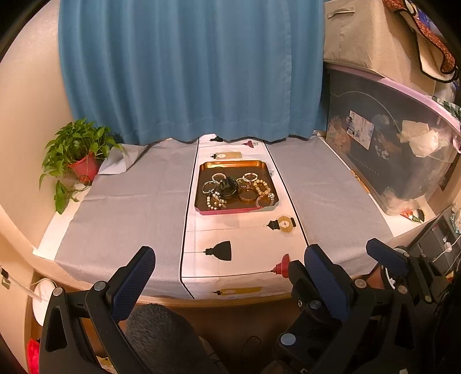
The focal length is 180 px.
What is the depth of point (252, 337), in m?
0.62
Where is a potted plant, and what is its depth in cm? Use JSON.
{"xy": [80, 151], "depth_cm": 55.2}
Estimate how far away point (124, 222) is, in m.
0.49
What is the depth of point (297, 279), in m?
0.11
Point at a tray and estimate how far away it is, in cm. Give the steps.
Location: (236, 169)
Edges: (197, 189), (273, 183)
Size in pixels = √((273 − 197)² + (189 − 183)²) = 76 px
Physical size ≈ 25.7 cm
Distance = focal length × physical size / size in pixels = 180 × 25.7 / 76 = 60.9 cm
